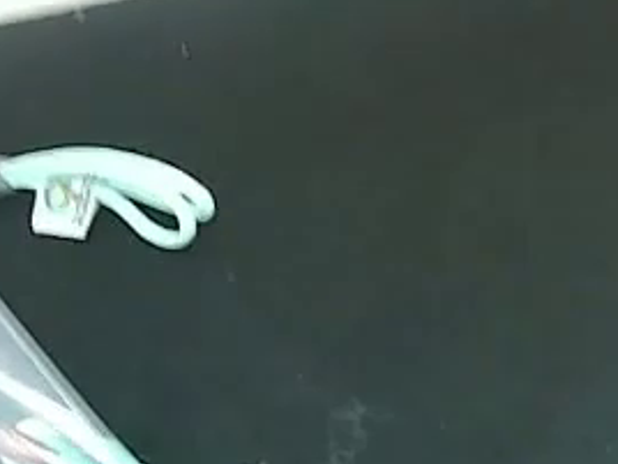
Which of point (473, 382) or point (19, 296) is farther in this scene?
point (19, 296)

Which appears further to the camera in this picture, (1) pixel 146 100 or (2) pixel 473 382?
(1) pixel 146 100

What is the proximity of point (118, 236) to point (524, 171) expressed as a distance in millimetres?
163

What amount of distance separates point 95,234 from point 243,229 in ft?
0.212

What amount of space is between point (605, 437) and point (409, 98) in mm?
162

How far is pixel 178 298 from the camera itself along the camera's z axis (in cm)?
39.9

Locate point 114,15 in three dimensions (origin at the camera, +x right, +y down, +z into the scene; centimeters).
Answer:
(-8.8, -9.7, 49.1)

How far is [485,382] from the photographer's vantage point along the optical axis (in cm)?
34.2

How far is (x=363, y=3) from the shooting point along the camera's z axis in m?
0.451

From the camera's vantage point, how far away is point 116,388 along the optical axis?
385 mm

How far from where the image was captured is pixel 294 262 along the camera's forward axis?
392 mm

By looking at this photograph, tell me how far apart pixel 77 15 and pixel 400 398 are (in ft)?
0.831

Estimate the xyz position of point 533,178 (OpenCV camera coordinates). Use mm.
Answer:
(82, -19, 381)

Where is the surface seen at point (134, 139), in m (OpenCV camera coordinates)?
(-0.073, -0.038, 0.448)

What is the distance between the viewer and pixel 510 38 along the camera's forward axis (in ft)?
1.374

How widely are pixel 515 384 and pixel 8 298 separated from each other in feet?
0.686

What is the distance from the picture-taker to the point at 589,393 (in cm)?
32.9

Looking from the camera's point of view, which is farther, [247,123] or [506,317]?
[247,123]

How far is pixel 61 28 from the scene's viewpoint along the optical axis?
49.6cm

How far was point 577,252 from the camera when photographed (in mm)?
359

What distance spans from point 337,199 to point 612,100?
0.108 meters
